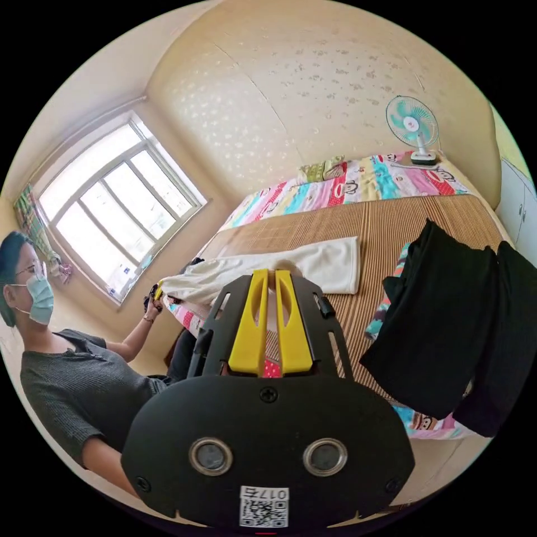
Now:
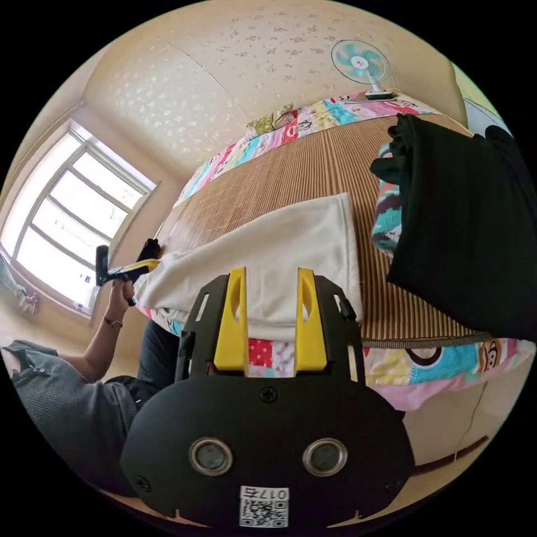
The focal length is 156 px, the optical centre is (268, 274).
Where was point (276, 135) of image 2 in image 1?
[324, 189]
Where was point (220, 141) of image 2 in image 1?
[272, 176]
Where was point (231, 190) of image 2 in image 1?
[279, 241]
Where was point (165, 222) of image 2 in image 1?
[212, 243]
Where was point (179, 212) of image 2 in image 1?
[226, 239]
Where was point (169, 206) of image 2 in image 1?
[216, 225]
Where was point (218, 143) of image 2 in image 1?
[270, 177]
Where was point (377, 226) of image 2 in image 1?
[369, 327]
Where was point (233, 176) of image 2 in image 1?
[282, 225]
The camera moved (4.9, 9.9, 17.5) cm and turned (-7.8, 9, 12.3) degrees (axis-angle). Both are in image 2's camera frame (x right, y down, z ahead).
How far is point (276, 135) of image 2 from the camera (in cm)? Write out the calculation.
Same point in image 1: (324, 189)
Lens distortion: too large to triangulate
Depth ≈ 82.2 cm
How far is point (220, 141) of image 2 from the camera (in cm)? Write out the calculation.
Same point in image 1: (272, 176)
Lens distortion: too large to triangulate
Depth ≈ 126.4 cm
